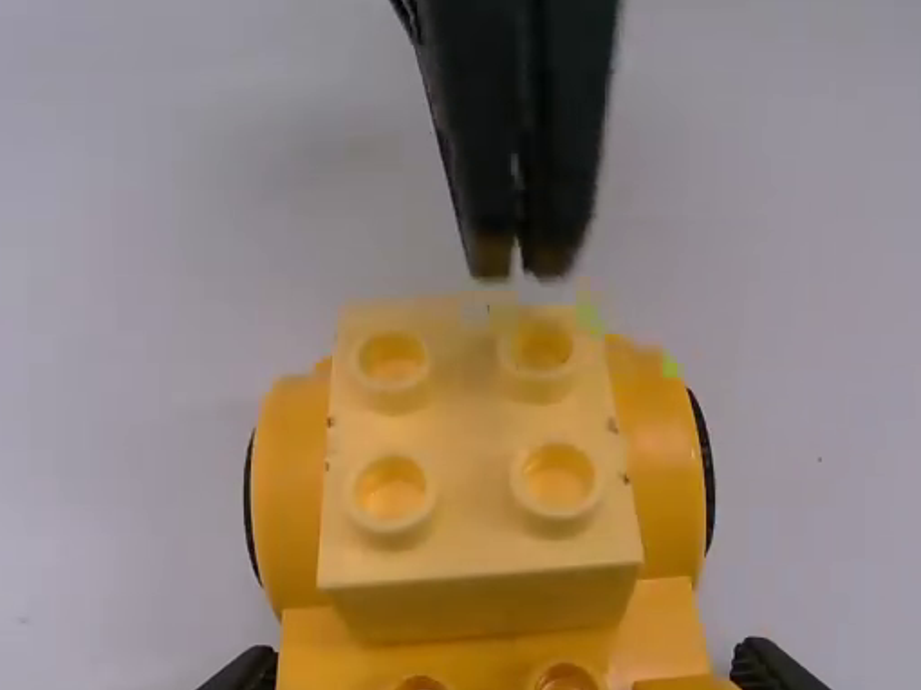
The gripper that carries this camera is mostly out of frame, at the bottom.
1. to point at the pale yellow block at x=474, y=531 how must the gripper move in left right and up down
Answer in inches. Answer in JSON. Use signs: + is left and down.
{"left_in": 0.1, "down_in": -1.3}
